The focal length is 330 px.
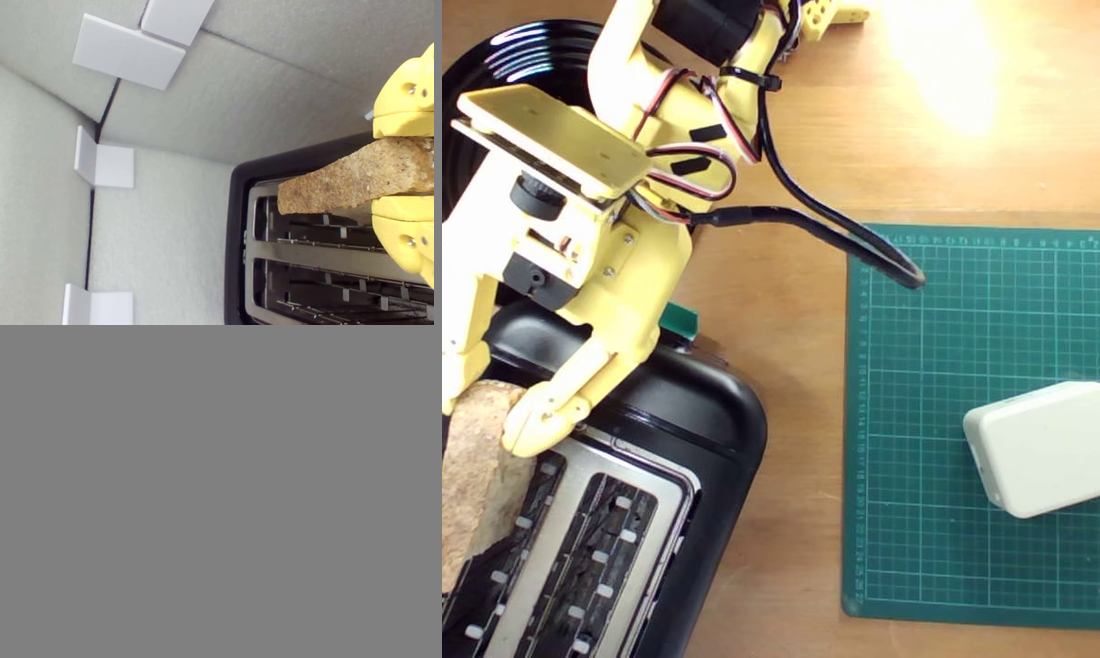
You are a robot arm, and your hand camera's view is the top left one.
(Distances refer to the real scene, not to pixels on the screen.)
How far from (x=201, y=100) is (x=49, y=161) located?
0.23 m

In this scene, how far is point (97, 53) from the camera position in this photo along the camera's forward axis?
0.40 meters

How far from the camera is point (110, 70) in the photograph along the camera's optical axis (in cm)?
42.5

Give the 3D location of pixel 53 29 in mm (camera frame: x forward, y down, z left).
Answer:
(366, -148, 180)

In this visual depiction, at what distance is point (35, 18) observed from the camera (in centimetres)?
35.0

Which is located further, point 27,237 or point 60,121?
point 60,121

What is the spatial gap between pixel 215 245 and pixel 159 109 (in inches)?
9.79

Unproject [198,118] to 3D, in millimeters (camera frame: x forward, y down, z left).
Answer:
(551, -72, 31)

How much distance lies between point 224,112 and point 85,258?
0.30 meters

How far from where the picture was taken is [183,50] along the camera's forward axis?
1.364 ft

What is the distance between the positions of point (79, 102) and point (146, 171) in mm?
163

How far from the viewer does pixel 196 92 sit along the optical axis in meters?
0.49

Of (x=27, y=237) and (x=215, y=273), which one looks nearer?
(x=27, y=237)

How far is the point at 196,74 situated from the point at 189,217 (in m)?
0.25

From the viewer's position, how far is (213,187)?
0.64 m

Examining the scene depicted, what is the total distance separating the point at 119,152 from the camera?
0.56 m

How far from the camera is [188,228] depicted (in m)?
0.56

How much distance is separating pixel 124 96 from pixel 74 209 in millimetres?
173

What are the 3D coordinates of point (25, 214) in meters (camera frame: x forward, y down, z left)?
(0.353, 0.057, 0.207)

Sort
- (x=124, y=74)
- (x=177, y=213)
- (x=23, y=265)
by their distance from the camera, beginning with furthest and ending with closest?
(x=177, y=213) > (x=124, y=74) > (x=23, y=265)

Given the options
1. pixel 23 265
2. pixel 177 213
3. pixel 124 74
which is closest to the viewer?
pixel 23 265

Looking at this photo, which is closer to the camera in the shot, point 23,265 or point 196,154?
point 23,265

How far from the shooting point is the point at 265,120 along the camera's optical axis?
581 millimetres
